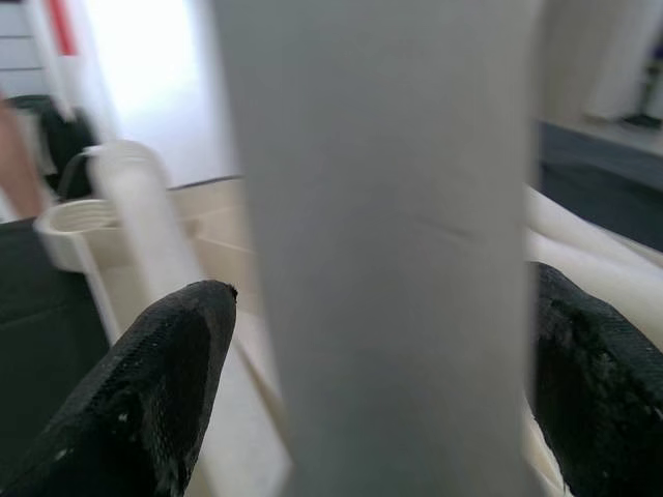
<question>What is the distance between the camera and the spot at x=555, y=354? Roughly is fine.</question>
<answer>Its depth is about 7 centimeters.</answer>
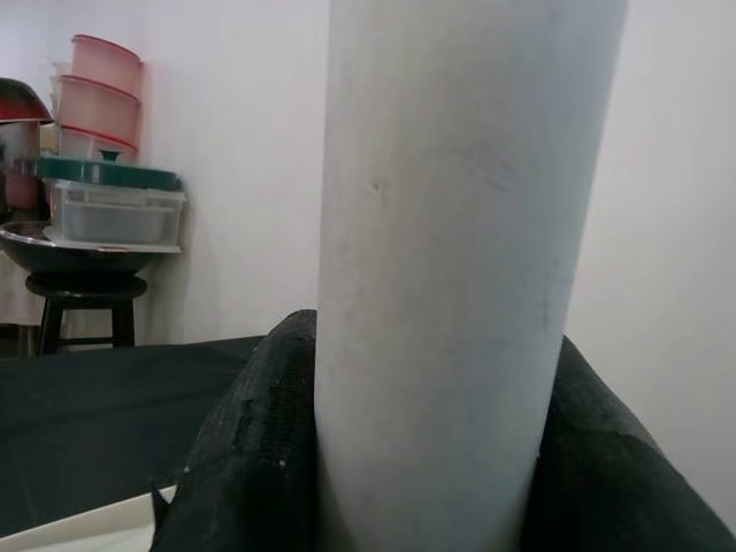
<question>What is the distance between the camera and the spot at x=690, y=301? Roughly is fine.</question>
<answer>Its depth is about 47 centimeters.</answer>
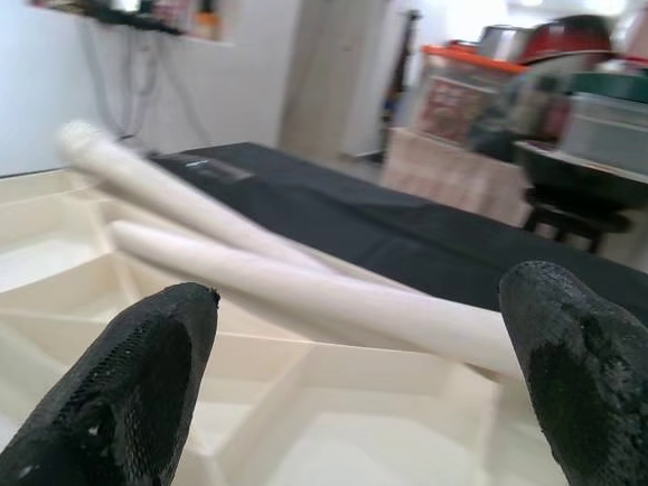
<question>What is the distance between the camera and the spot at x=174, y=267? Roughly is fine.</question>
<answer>Its depth is about 32 centimeters.</answer>
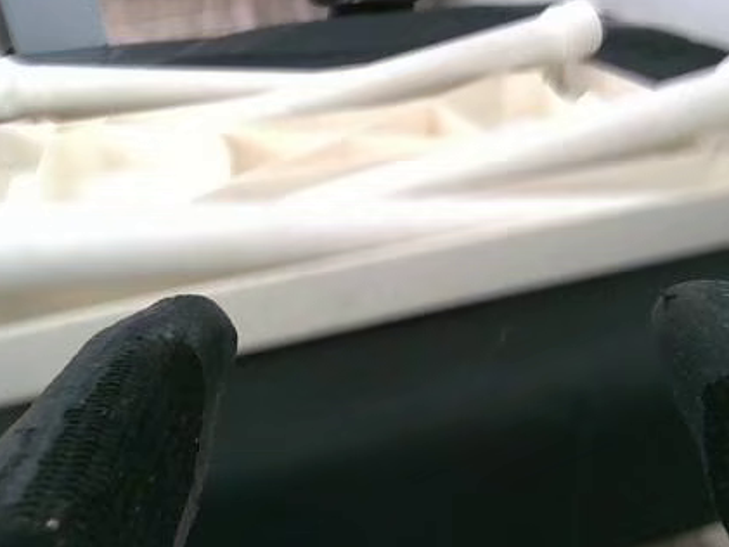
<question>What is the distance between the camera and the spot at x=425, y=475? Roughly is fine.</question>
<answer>Its depth is about 24 centimeters.</answer>
